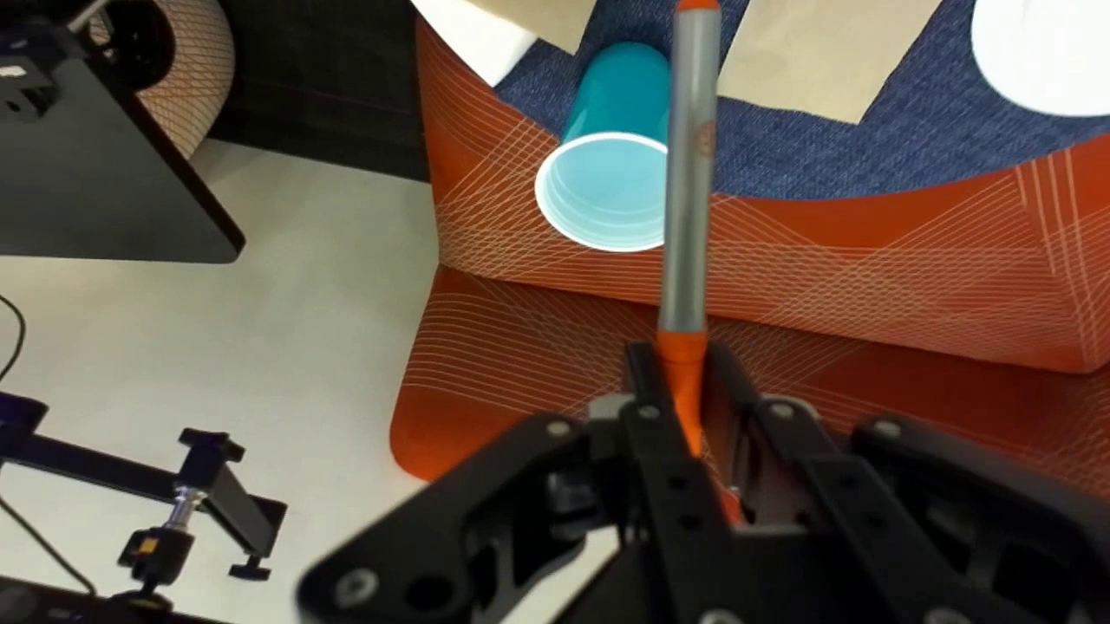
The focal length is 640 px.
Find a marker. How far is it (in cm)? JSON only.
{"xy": [688, 183], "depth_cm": 15.5}
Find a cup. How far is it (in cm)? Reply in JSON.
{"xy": [618, 96], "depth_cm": 37.7}
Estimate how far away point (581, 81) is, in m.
0.421
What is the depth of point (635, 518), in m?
0.102
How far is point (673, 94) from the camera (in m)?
0.155
